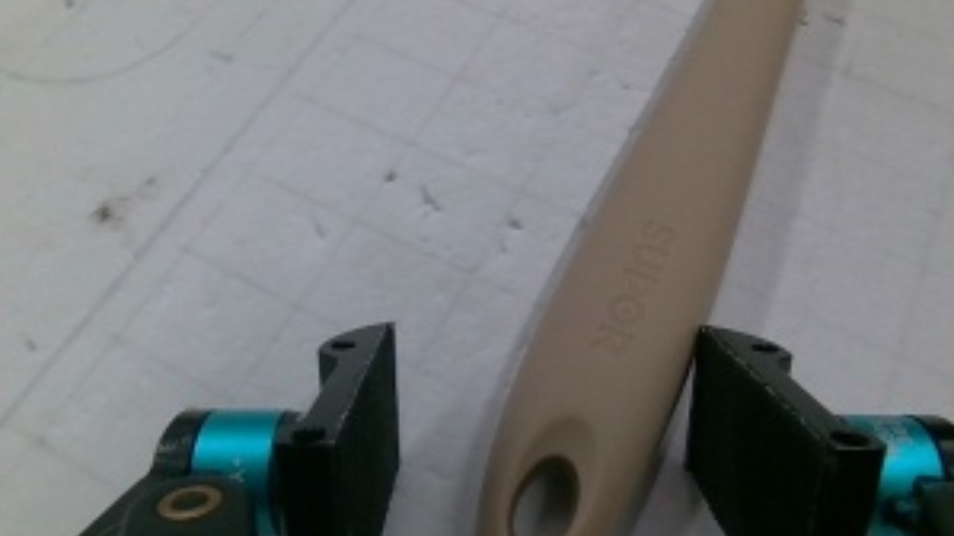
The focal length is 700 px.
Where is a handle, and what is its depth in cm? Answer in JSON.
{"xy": [607, 355], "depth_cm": 8.8}
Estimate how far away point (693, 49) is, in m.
0.125
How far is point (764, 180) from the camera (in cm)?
13.4
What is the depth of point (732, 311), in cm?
12.2
